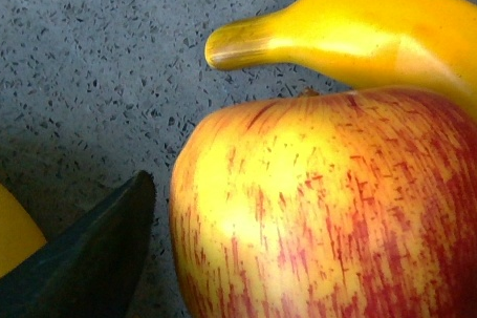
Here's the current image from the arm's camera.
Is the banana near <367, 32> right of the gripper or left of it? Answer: In the photo, the banana near <367, 32> is found to the right of the gripper.
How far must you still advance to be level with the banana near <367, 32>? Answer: The forward distance from the fingertips along the tool axis to the banana near <367, 32> is 0.040 m.
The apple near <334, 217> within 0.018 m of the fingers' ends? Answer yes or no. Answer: no
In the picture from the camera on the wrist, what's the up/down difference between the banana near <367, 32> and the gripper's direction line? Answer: The up/down move of the end effector in its own frame that lines it up with the banana near <367, 32> is 0.024 m up.
